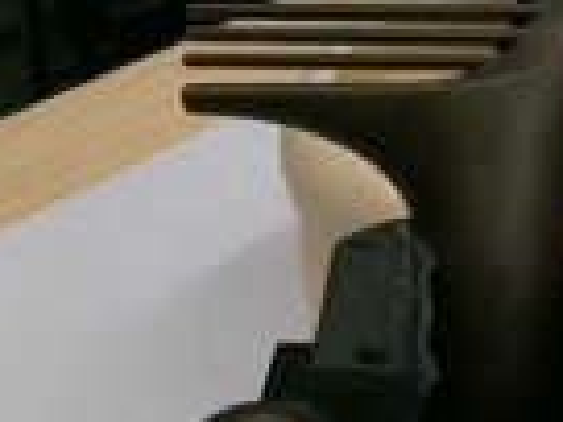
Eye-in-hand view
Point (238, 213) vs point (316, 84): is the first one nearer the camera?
no
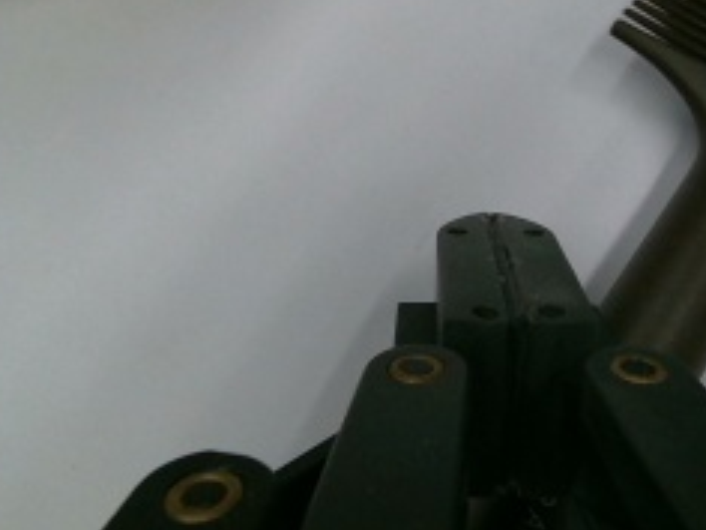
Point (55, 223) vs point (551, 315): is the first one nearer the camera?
no
